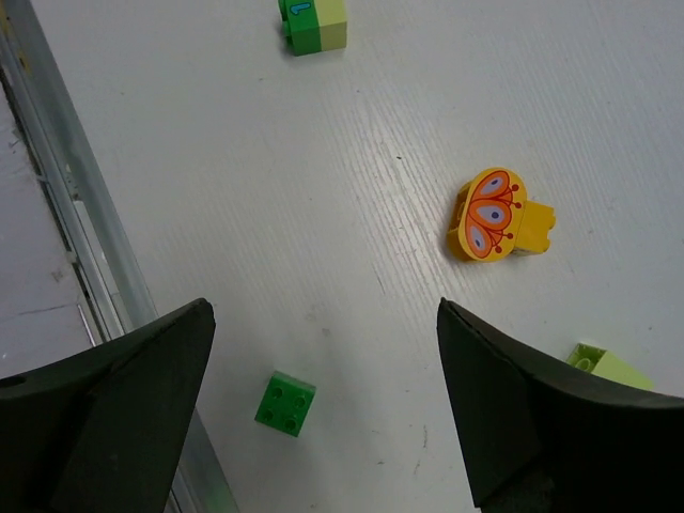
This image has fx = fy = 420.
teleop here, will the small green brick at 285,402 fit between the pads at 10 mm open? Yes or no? No.
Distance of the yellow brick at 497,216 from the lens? 27.2 cm.
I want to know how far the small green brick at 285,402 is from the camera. 27.8 cm.
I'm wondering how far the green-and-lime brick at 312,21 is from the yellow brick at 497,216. 17.8 cm.
